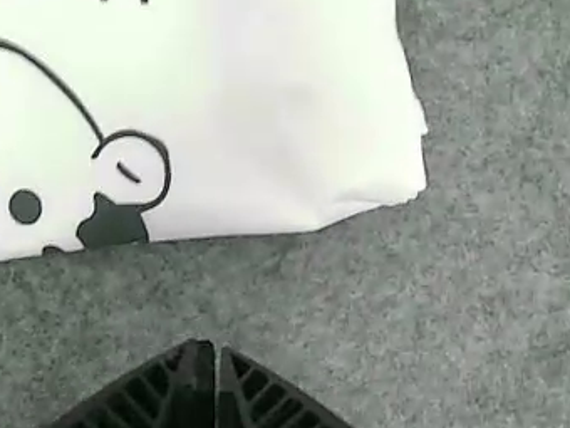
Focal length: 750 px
> distance from camera to the white shirt @ column 191, row 22? I need it in cm.
about 25.9 cm
> Range to the spot at column 220, row 130? I need it in cm.
about 25.3 cm
> Depth reading at the spot at column 104, row 143? I need it in cm.
about 24.3 cm
> what's the real distance the spot at column 220, row 130 to the white shirt @ column 191, row 22
I need it in cm.
about 3.9 cm
> Distance of the spot at column 44, row 208 relative to the spot at column 133, row 328? I need it in cm.
about 5.0 cm
